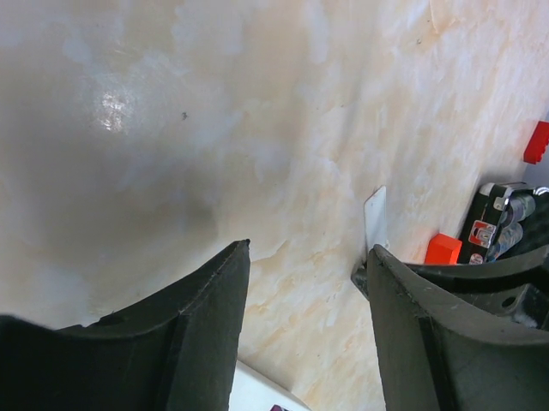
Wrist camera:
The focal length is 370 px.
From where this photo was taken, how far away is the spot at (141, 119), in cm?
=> 12 centimetres.
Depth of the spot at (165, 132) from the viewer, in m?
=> 0.13 metres.
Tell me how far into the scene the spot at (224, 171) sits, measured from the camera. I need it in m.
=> 0.15 metres.
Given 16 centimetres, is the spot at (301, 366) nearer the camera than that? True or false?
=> False.
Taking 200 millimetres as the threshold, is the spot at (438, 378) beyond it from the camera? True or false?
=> False.
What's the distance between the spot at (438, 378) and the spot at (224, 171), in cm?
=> 11 centimetres.
